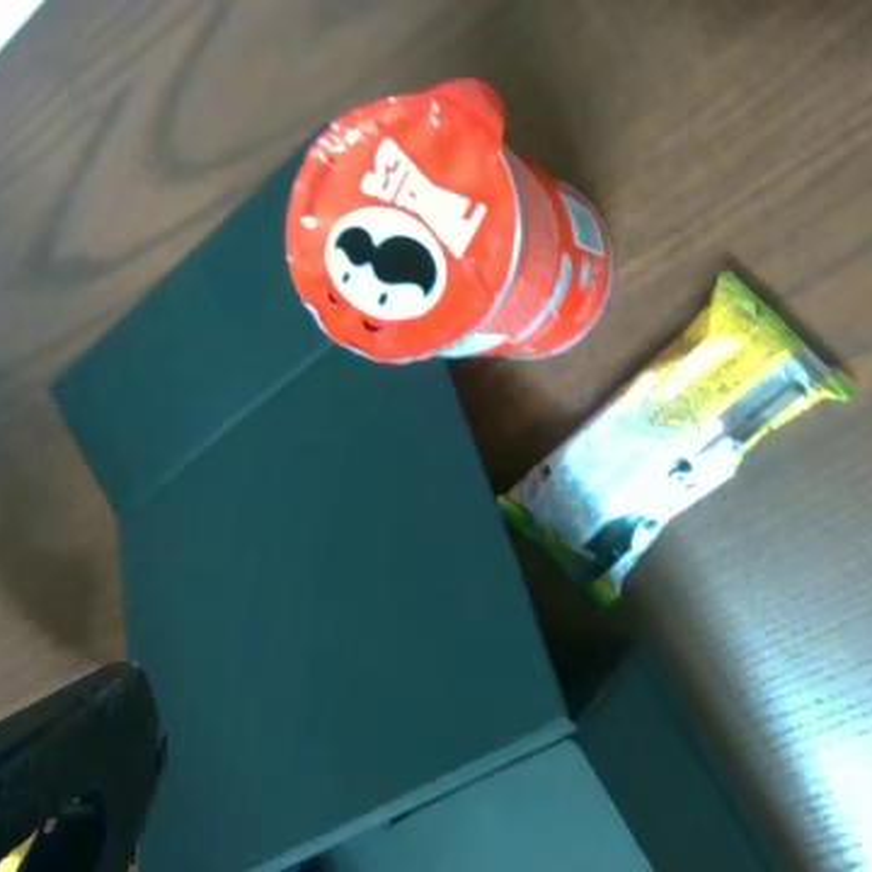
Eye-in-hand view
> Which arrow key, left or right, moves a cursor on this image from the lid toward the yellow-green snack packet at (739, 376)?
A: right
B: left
A
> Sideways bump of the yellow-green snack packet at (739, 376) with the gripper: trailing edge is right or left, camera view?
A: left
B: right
A
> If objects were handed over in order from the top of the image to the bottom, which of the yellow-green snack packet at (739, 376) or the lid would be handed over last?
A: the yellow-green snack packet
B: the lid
A
